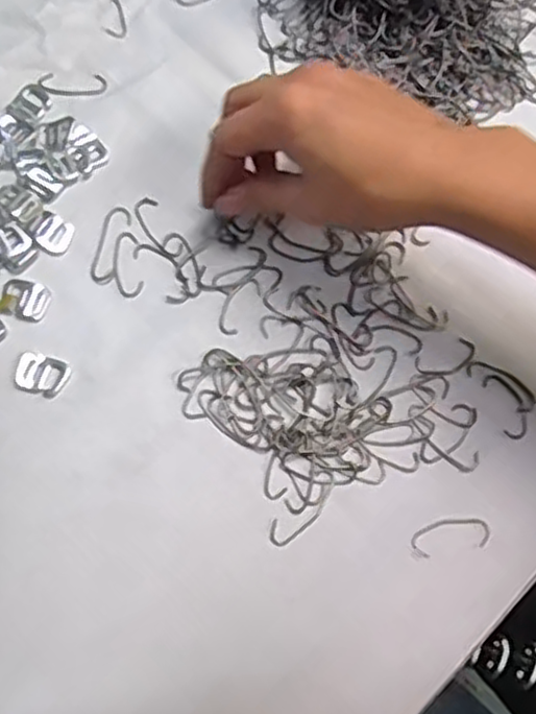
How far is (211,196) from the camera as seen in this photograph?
35.6cm

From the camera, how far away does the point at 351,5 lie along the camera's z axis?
0.420 m

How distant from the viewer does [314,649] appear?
324 mm

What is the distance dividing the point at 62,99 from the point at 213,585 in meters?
0.270

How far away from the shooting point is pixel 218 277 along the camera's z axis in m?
0.378

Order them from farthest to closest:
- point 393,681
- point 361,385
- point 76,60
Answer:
point 76,60 → point 361,385 → point 393,681

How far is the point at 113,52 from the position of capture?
0.417 metres

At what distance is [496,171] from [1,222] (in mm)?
244

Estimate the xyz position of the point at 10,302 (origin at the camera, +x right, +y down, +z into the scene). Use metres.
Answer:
(-0.129, -0.027, 0.367)

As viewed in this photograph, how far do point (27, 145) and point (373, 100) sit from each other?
195mm

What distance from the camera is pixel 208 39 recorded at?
424 mm

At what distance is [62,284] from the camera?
14.64 inches

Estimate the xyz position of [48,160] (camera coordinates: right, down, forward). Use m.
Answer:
(-0.117, -0.105, 0.392)

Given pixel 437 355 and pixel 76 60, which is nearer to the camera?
pixel 437 355

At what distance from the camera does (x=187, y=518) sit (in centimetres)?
33.8

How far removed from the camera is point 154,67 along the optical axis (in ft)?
1.363

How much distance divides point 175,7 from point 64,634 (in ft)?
1.124

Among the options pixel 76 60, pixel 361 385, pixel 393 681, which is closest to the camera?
pixel 393 681

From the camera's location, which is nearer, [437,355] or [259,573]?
[259,573]

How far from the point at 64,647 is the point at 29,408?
110 mm

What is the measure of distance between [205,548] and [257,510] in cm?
2.9

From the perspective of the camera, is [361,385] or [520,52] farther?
[520,52]

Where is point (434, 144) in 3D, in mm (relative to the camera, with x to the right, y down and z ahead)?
(65, -83, 291)
